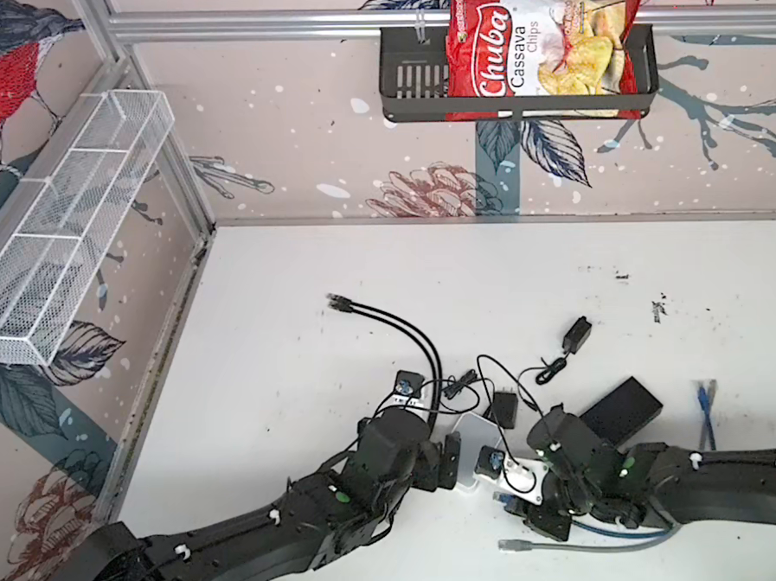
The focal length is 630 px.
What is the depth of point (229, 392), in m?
1.012
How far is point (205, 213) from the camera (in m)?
1.258
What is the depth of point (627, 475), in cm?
65.8
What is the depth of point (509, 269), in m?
1.188
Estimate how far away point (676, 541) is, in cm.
84.3
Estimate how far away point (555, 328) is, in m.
1.071
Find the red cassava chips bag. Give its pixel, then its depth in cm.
(500, 44), 90.5 cm
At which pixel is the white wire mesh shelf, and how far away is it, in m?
(17, 311), 0.714 m
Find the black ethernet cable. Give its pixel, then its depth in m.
(337, 303), 1.110 m
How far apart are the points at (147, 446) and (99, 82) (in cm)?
55.4
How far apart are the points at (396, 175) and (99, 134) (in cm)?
50.7
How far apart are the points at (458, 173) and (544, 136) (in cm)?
18.4
